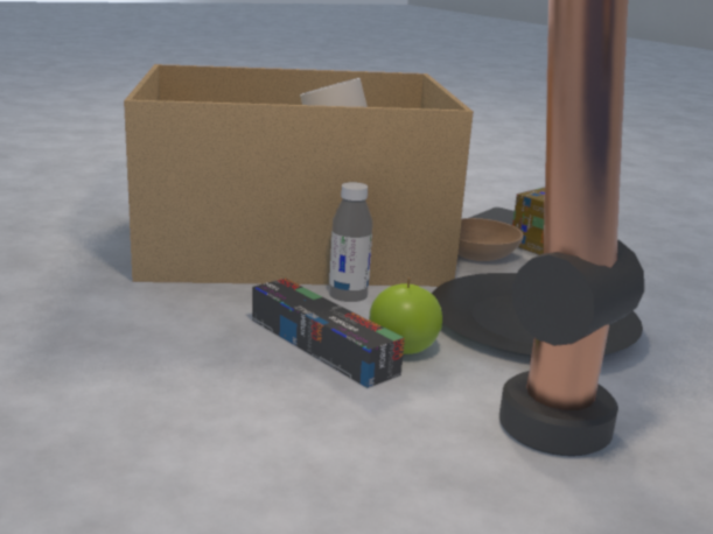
Range to the box at [328, 331] in m? Tell me briefly.
Answer:
0.840 m, roughly.
Which is farther from the spot the photo was taken from, the bottle at [351, 245] or the bowl at [487, 234]? Answer in a sentence.
Answer:
The more distant is the bowl.
Roughly how much farther back than point [238, 226] is point [673, 266] in m? Tell me briefly.
Answer:
Something like 0.177 m.
How far into the scene is point [591, 350], counting from the camera in m? Tell me briefly.
Answer:
0.709 m from the camera.
Would point [219, 98] be farther from the viewpoint than point [423, 174]? Return a boolean.
Answer:
true
What distance is there between the bowl at [487, 234] and the bottle at [351, 245] in m? Tell me briefly.
Answer:
~0.311 m
Camera-to-point [302, 317] range in m? Answer in a sentence.
Answer:
Its depth is about 0.868 m.
distance from camera to point [483, 225] in m? Tell me briefly.
Answer:
1.231 m, roughly.
